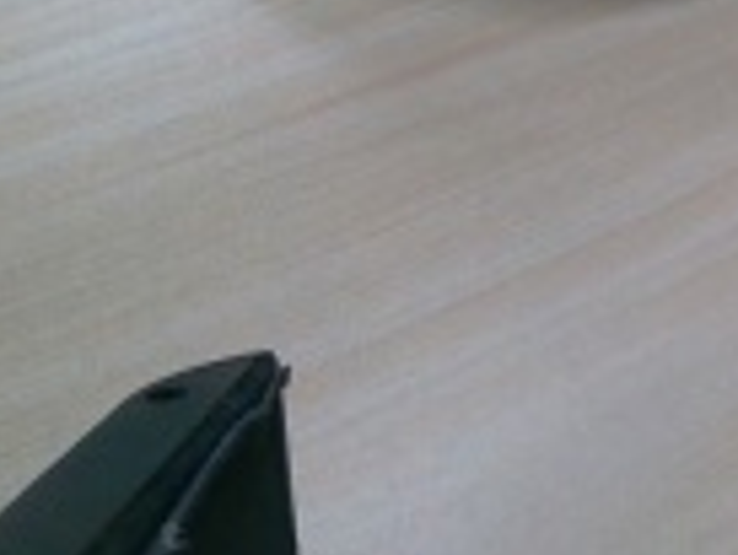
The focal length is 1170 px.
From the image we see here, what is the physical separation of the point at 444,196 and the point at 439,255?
0.041ft

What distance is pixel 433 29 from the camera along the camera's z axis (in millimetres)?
222

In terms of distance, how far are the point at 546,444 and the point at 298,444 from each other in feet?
0.118

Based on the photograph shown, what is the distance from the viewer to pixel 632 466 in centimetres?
17.2

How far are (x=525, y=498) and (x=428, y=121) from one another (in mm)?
73

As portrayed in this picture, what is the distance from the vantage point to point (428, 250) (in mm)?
193

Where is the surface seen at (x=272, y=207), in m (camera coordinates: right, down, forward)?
(-0.014, -0.011, 0.195)

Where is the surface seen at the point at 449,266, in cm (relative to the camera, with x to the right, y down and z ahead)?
(1.4, -0.2, 19.1)

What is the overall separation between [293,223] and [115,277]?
1.10 inches

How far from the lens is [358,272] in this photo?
0.189 meters

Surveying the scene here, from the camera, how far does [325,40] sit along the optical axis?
0.714 ft

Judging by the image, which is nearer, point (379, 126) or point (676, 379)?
point (676, 379)

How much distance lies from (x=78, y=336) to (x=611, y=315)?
80 mm

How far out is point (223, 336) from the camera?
0.180 m

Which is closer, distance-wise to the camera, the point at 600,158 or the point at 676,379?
the point at 676,379

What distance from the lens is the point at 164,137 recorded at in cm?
20.2

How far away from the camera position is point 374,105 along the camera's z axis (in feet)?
0.688

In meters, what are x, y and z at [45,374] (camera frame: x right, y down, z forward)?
(-0.044, 0.014, 0.175)

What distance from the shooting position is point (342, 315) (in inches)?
7.25

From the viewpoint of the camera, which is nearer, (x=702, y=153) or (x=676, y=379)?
(x=676, y=379)

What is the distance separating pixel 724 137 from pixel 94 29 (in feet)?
0.368
